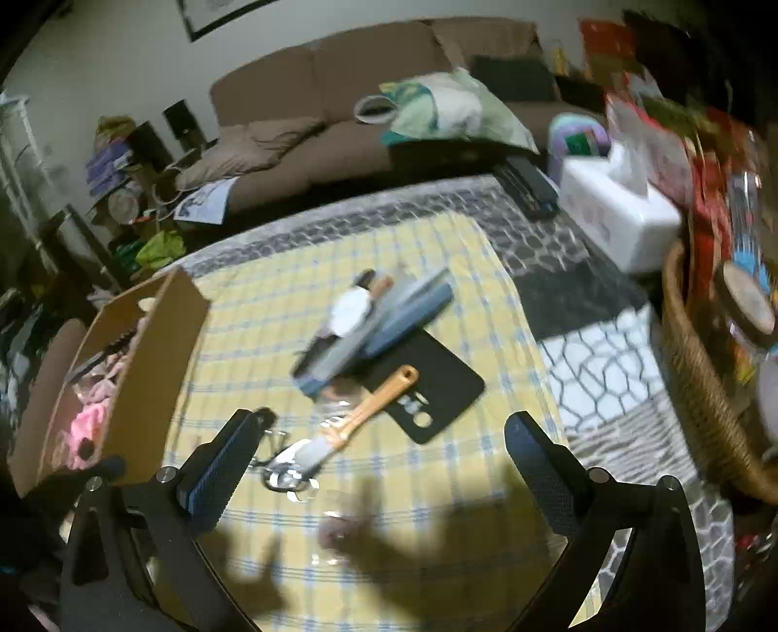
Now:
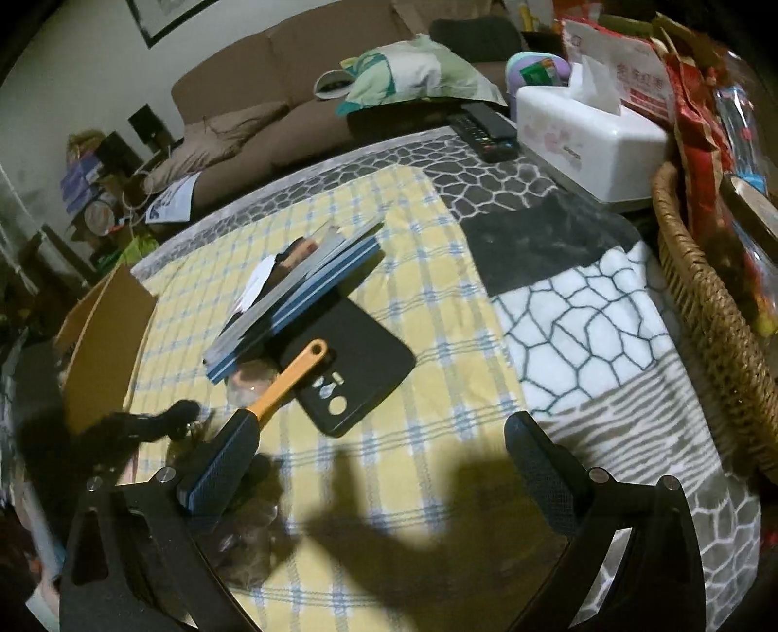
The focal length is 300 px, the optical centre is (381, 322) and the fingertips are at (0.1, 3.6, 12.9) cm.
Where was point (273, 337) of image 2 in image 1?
[367, 360]
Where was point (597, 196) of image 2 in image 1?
[619, 266]
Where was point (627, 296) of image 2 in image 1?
[634, 348]
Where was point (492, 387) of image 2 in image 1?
[539, 410]
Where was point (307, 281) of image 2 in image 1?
[395, 315]
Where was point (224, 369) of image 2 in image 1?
[322, 384]
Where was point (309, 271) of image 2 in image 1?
[395, 307]
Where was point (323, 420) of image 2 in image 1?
[411, 431]
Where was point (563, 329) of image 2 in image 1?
[587, 371]
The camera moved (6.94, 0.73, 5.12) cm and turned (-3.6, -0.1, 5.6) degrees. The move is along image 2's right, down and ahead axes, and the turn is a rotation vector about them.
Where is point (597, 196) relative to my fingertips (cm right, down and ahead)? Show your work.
In image 1: (619, 266)
Lens distortion: too large to triangulate
Depth by eye ~ 20.1 cm
Right of the camera ~ 19.5 cm
Down from the camera ~ -11.4 cm
Offset = (right, down, depth) - fingertips = (19.5, -11.4, 20.1) - (0.1, 3.6, 12.9) = (19.4, -15.0, 7.2) cm
Between the fingers? no
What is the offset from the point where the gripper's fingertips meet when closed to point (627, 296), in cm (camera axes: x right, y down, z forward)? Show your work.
In image 1: (634, 348)
Lens distortion: too large to triangulate
Depth by eye ~ 16.1 cm
Right of the camera ~ 17.7 cm
Down from the camera ~ -1.8 cm
Offset = (right, down, depth) - fingertips = (17.7, -1.8, 16.1) - (0.1, 3.6, 12.9) = (17.6, -5.4, 3.2) cm
Between the fingers? no
